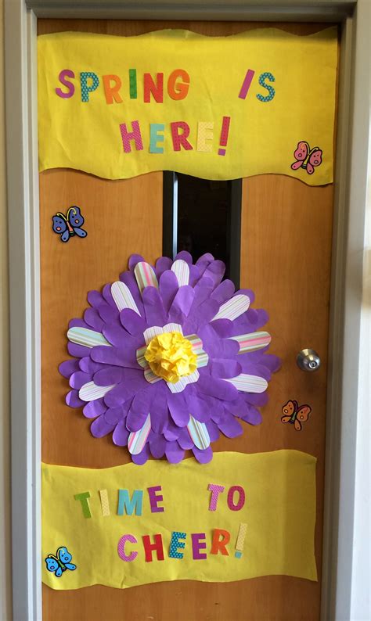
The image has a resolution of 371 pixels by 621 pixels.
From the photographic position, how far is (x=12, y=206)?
1.10 meters

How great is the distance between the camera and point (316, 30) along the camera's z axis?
1.11 metres

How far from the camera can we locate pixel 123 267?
3.81 feet

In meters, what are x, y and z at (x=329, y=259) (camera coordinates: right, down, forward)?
(0.35, -0.12, 1.16)

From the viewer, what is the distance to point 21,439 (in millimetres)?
1139

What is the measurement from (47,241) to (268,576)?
100 centimetres

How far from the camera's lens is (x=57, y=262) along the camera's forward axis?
1.17m

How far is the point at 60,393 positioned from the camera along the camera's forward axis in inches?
46.5

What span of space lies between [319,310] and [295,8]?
678 millimetres

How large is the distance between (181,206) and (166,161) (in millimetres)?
109

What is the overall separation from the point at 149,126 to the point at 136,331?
48cm

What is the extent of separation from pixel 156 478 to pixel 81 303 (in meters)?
0.47

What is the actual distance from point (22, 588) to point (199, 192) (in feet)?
3.41

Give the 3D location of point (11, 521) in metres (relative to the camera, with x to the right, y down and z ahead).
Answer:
(-0.42, 0.51, 1.17)

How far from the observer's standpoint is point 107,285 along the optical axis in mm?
1156

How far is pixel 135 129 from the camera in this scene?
1125 mm

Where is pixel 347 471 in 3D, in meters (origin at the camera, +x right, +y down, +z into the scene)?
(0.38, 0.38, 1.13)

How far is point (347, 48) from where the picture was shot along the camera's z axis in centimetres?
107
